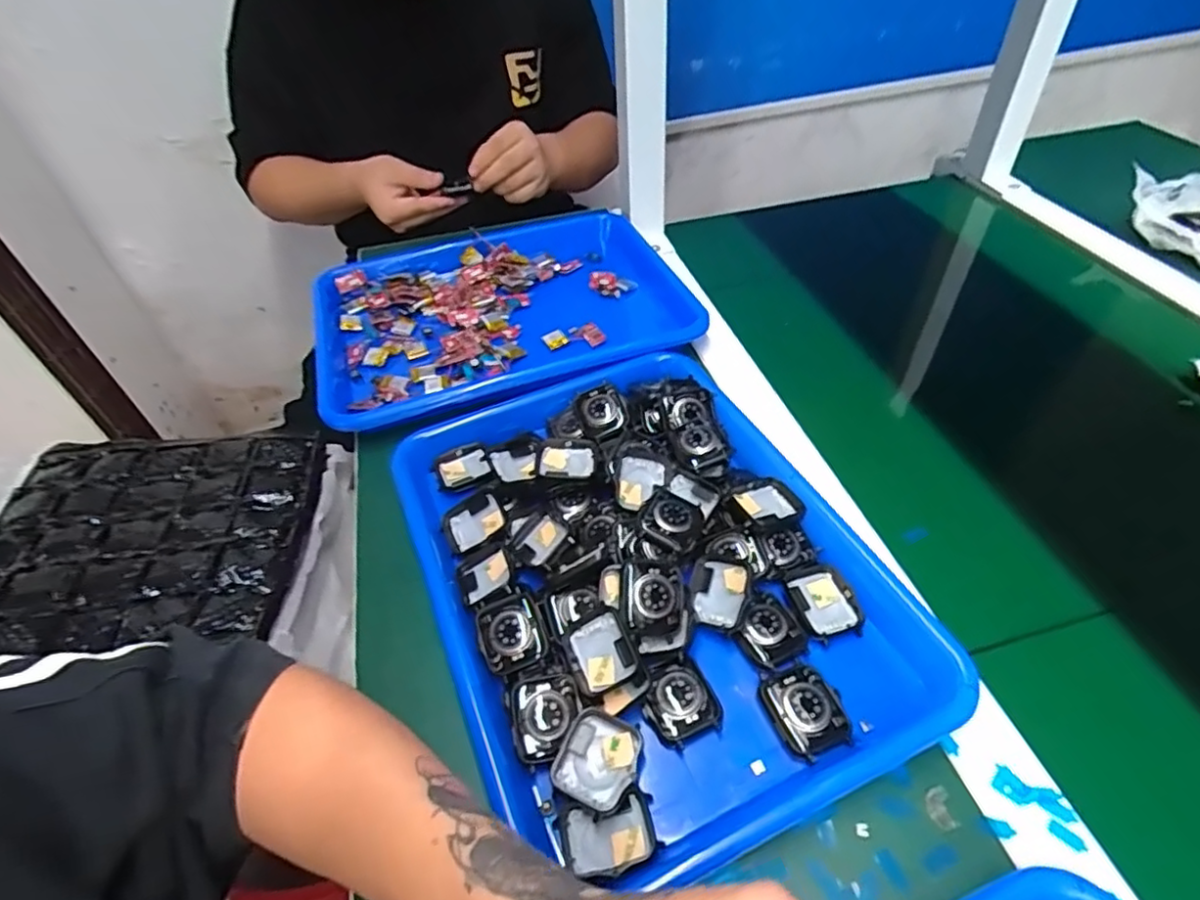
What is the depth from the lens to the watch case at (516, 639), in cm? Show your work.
Edges: (497, 600), (525, 668)
Real size across the view ≈ 4.2 cm
Apparent size = sqrt((525 - 497)^2 + (668 - 600)^2) = 74 px
Focal length ≈ 630 px
Distance = focal length * real size / apparent size = 630 * 4.2 / 74 = 35.8 cm
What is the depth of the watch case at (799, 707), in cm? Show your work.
Edges: (770, 675), (813, 760)
Real size across the view ≈ 5.0 cm
Apparent size = sqrt((813 - 770)^2 + (760 - 675)^2) = 95 px
Distance = focal length * real size / apparent size = 630 * 5.0 / 95 = 33.2 cm
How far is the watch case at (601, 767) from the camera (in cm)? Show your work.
Edges: (621, 720), (577, 801)
Real size across the view ≈ 4.6 cm
Apparent size = sqrt((621 - 577)^2 + (801 - 720)^2) = 92 px
Distance = focal length * real size / apparent size = 630 * 4.6 / 92 = 31.5 cm
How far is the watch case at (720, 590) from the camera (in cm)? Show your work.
Edges: (723, 560), (724, 630)
Real size across the view ≈ 4.1 cm
Apparent size = sqrt((724 - 723)^2 + (630 - 560)^2) = 70 px
Distance = focal length * real size / apparent size = 630 * 4.1 / 70 = 36.9 cm
